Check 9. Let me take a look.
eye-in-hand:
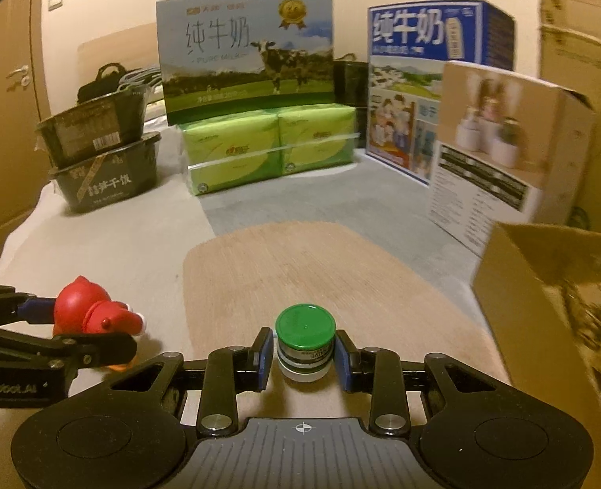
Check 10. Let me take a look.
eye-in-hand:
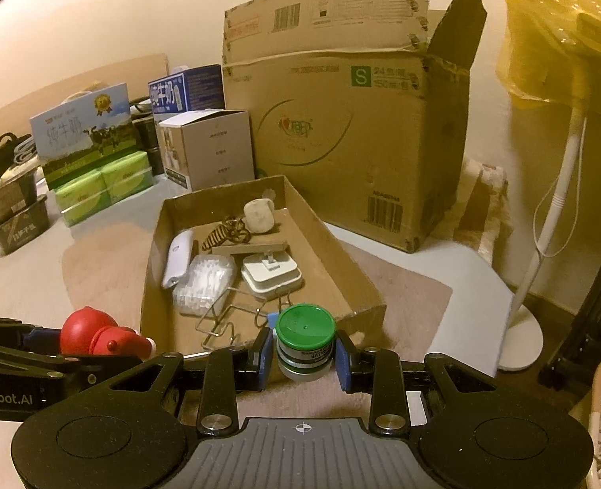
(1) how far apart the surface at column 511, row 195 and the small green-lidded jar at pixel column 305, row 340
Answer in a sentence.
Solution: The distance separating the surface at column 511, row 195 and the small green-lidded jar at pixel column 305, row 340 is roughly 95.4 centimetres.
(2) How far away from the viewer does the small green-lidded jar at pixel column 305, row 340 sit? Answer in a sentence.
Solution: From where the picture was taken, the small green-lidded jar at pixel column 305, row 340 is about 12.0 centimetres away.
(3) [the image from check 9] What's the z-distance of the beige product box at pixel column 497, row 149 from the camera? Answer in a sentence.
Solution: Measured from the camera, the beige product box at pixel column 497, row 149 is 20.8 centimetres away.
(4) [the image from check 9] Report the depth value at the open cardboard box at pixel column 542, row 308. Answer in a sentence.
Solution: The open cardboard box at pixel column 542, row 308 sits 12.3 centimetres from the camera.
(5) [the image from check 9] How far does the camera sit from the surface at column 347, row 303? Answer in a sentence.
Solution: Seen from the camera, the surface at column 347, row 303 lies at a depth of 21.7 centimetres.
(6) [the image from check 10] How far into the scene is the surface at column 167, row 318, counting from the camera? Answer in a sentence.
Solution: Seen from the camera, the surface at column 167, row 318 lies at a depth of 31.1 centimetres.
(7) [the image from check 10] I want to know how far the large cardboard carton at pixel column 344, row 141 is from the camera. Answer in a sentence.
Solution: From where the picture was taken, the large cardboard carton at pixel column 344, row 141 is about 39.7 centimetres away.
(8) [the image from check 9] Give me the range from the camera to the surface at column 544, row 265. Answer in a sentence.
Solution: Measured from the camera, the surface at column 544, row 265 is 20.1 centimetres away.
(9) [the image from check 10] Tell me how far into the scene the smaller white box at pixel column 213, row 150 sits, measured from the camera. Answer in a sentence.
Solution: The camera sees the smaller white box at pixel column 213, row 150 at a depth of 47.6 centimetres.
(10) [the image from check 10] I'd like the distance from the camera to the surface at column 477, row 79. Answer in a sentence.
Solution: The surface at column 477, row 79 appears at a camera distance of 67.7 centimetres.
